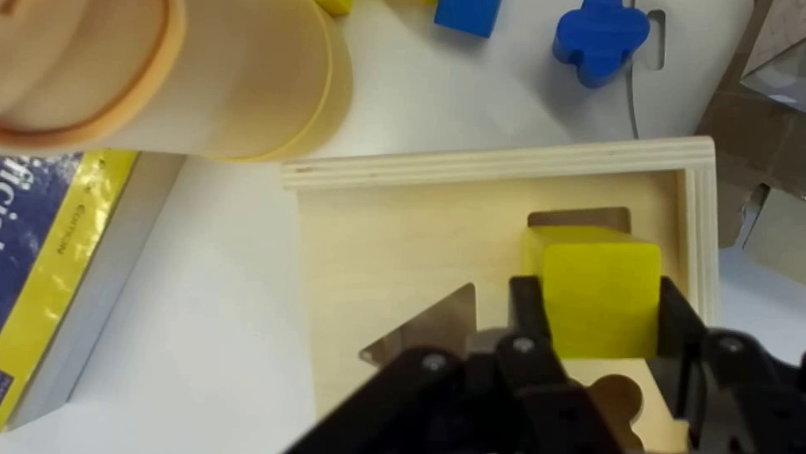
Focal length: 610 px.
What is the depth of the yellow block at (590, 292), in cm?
15.8
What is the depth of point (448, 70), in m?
0.328
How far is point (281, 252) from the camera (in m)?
0.337
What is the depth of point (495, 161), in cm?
18.9
